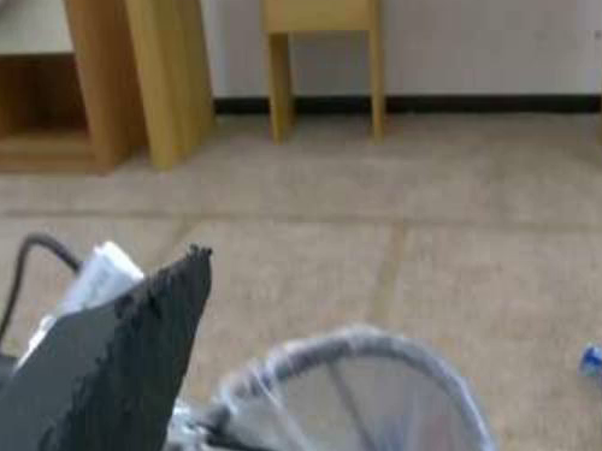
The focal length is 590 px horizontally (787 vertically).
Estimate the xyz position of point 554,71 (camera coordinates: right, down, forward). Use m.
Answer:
(0.852, -0.394, 1.895)

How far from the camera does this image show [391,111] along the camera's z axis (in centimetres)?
210.3

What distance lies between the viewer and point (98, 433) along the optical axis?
0.288 feet

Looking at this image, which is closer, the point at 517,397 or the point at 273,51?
the point at 517,397

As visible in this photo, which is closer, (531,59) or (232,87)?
(531,59)

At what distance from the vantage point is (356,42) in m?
2.078

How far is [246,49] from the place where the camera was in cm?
222.0

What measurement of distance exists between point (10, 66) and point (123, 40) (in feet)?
1.169

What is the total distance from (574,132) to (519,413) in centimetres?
113.0

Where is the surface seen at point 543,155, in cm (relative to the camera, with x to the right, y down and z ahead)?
(70.1, -15.5, 162.7)

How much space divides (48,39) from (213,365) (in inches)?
44.03

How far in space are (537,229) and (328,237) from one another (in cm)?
48.4

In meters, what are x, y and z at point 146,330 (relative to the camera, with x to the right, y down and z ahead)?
(-0.025, 0.013, 0.102)

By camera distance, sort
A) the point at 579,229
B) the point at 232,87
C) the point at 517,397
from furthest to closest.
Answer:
the point at 232,87, the point at 579,229, the point at 517,397

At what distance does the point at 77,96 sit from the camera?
2.121 metres

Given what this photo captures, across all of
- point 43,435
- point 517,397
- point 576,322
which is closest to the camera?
point 43,435

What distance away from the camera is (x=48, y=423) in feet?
0.266

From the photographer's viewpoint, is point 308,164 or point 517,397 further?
point 308,164

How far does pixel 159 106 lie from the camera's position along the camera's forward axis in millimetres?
1868

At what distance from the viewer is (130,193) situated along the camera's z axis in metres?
1.752

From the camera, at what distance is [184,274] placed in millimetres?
122

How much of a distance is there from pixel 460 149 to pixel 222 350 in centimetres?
95.9

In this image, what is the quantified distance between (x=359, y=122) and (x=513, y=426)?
1.328 metres
